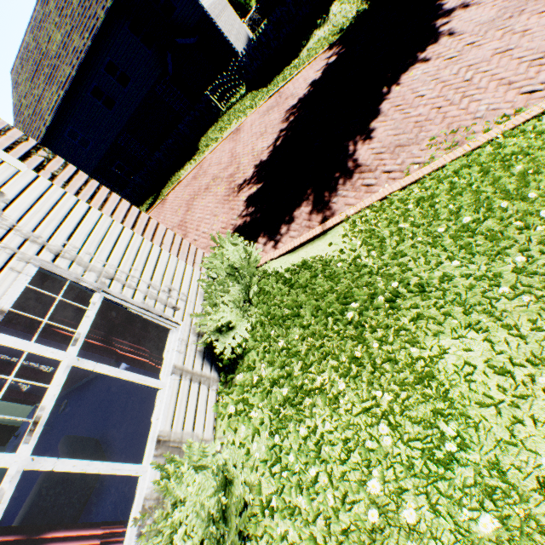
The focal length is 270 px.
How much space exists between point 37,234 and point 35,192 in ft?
2.08

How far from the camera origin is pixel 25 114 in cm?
2088

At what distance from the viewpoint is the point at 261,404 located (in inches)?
137

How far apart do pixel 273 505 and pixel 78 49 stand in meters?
24.3

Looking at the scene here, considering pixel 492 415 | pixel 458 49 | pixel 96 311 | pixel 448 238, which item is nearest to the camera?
pixel 492 415

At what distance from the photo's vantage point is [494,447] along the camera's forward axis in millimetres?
2262

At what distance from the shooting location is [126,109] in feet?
62.0

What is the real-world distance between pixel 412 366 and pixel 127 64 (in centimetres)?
2253

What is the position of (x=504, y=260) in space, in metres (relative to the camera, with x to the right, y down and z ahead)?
(2.67, -0.14, 3.14)

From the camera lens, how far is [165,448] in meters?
3.29

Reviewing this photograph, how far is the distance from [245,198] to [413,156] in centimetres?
467

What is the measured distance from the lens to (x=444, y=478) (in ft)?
7.41

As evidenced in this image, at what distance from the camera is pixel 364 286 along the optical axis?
3.81 m

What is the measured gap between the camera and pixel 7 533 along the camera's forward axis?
7.80 ft

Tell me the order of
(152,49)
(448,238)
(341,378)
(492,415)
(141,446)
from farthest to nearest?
(152,49)
(141,446)
(448,238)
(341,378)
(492,415)

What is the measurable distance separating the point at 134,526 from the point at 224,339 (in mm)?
2209

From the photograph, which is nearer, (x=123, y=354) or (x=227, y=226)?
(x=123, y=354)

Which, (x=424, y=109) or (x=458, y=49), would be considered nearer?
(x=424, y=109)

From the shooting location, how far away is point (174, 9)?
50.9 ft

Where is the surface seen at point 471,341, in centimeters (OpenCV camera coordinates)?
(206, 72, 283)

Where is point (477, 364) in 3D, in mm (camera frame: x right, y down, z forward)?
(2014, 909, 2680)

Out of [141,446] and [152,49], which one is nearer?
[141,446]

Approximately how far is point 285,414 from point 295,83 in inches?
485
